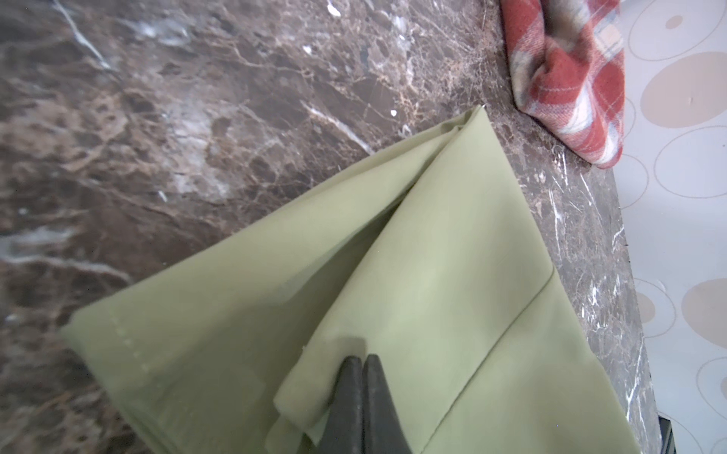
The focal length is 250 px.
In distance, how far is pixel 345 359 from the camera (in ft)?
0.30

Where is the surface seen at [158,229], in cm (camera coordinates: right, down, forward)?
(-6.5, 0.1, 8.2)

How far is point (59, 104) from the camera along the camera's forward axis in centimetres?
7.3

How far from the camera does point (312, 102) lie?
0.392ft

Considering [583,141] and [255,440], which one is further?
[583,141]

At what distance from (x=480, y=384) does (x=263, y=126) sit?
15.6cm

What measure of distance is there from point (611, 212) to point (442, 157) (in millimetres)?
427

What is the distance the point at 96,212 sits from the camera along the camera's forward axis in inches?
2.93

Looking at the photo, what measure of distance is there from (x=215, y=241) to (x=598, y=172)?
50.8cm

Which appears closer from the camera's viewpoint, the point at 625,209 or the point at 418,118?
the point at 418,118

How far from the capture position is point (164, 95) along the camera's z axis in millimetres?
87

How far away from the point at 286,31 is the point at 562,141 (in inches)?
12.43

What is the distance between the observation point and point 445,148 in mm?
148

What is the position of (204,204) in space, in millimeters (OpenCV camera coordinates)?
(-55, -7, 90)

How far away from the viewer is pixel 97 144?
3.00 inches

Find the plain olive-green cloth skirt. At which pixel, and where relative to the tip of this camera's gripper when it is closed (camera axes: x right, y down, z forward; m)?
[432, 255], offset (0.037, -0.037, 0.034)

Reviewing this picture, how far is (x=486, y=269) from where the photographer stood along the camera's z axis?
0.15m
